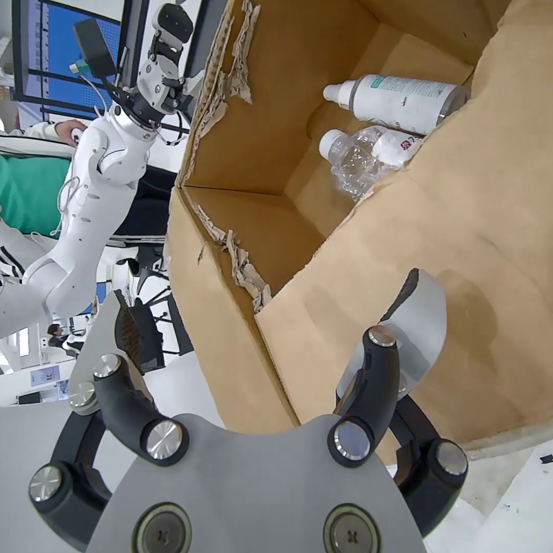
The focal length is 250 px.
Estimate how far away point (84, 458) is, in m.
0.07
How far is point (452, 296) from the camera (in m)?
0.10
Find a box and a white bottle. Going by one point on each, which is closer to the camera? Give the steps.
Box: pixel (507, 204), depth ≈ 8.2 cm
White bottle: pixel (397, 102), depth ≈ 20.3 cm
Comparison: 8.2 < 20.3
Closer to the camera: box
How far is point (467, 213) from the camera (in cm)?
9.2
